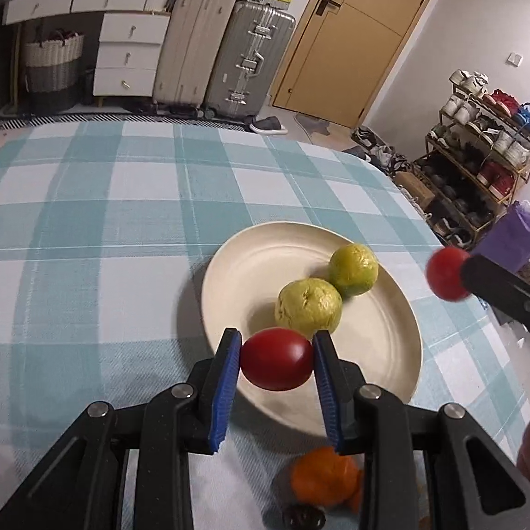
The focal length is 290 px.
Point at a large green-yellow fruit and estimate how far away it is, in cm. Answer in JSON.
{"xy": [308, 304], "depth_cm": 22.3}
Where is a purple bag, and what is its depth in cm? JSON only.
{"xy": [519, 233], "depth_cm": 119.6}
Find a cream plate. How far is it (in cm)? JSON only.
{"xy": [378, 333], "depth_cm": 28.9}
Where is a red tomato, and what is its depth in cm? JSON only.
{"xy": [275, 356], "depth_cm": 10.9}
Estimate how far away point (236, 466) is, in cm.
16.8
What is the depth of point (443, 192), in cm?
172.1
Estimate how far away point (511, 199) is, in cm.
136.7
